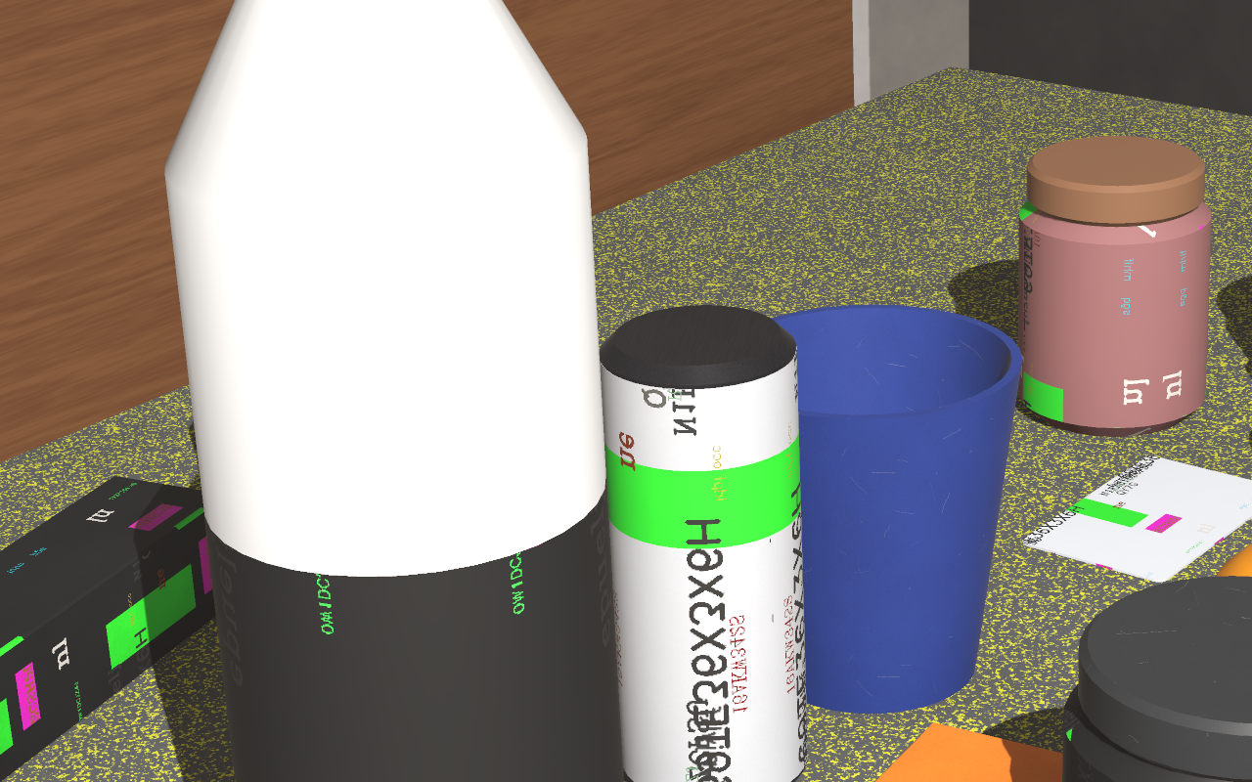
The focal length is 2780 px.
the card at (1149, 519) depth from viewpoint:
93.6 cm
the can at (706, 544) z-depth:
74.1 cm
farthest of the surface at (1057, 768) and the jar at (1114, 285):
the jar at (1114, 285)
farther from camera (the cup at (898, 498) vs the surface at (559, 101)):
the cup at (898, 498)
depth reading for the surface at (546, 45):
132.5 cm
